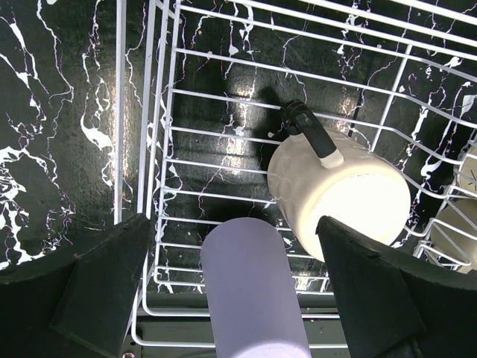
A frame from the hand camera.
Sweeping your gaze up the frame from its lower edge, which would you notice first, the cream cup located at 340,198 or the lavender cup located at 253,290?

The lavender cup

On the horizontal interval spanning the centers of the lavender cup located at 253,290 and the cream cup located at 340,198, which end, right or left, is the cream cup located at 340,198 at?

Right

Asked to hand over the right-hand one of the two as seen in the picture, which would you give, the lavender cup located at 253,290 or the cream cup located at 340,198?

The cream cup

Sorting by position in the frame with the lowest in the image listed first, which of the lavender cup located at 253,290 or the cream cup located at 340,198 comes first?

The lavender cup

